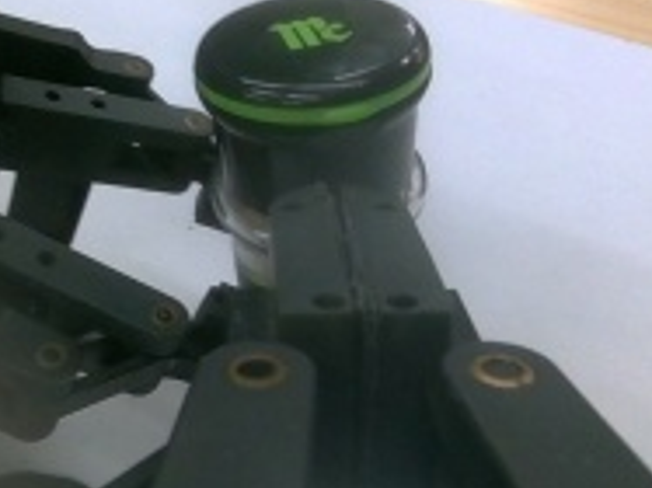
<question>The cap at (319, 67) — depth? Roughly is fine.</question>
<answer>About 12cm</answer>
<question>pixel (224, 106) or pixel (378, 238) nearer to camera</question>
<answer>Pixel (378, 238)</answer>
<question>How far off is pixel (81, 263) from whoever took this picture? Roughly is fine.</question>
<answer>About 13cm</answer>
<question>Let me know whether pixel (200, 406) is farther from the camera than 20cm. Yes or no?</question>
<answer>No</answer>
